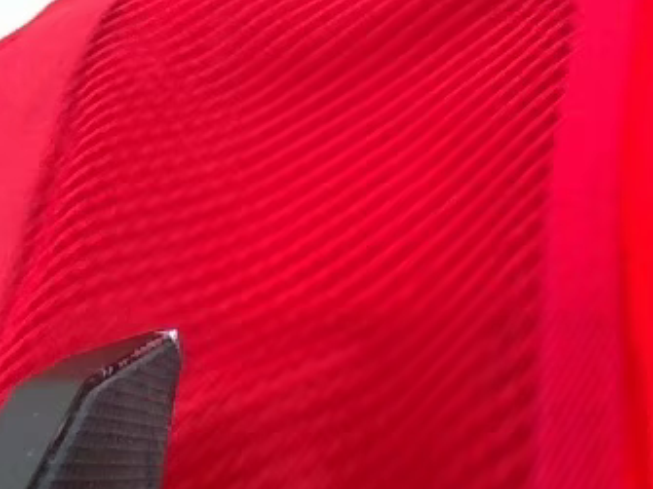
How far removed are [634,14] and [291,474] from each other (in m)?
0.086

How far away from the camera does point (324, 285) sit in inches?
4.34

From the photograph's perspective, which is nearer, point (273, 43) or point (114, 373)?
point (114, 373)

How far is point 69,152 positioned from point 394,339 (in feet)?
0.238

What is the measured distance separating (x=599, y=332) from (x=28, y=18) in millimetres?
160

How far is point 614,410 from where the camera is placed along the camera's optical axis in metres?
0.087

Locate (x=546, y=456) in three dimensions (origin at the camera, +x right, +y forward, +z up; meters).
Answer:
(0.025, 0.086, -0.024)

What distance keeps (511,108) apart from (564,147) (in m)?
0.011

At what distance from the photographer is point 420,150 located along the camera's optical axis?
0.117 metres

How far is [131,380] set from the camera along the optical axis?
0.281ft

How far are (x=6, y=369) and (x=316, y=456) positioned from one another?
0.053 m

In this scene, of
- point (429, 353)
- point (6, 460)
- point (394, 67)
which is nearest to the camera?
point (6, 460)

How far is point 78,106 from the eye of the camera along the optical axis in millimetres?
146

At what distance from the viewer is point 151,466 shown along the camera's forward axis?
0.300 feet

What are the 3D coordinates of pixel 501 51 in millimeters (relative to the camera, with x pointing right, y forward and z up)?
(28, 123, 31)

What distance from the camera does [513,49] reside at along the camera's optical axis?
0.121 metres

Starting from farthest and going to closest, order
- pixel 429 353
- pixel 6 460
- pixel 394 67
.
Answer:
pixel 394 67 > pixel 429 353 > pixel 6 460

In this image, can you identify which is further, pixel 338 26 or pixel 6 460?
pixel 338 26

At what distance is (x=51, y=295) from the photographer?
124 millimetres

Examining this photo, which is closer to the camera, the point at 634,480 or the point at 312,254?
the point at 634,480

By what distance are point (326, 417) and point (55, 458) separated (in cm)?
4.1

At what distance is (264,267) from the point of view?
11.6 cm

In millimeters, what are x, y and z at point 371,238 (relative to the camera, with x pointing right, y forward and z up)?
(7, 111, 1)
